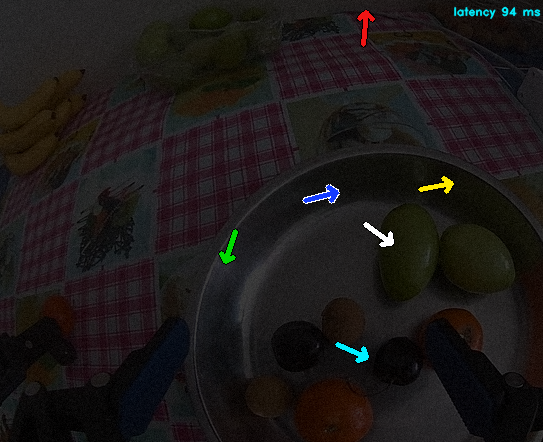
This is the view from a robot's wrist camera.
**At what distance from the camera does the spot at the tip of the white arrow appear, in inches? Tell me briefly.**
5.6 inches, roughly.

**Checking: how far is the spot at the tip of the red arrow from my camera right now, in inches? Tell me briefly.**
Approximately 12.5 inches.

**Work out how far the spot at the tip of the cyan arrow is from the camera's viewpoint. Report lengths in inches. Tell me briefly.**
Roughly 5.8 inches.

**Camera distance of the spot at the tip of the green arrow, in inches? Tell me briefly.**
Maybe 6.5 inches.

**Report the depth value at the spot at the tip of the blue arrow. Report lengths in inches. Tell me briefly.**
I'd say 7.2 inches.

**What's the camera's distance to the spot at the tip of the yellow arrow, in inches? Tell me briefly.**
Roughly 6.3 inches from the viewpoint.

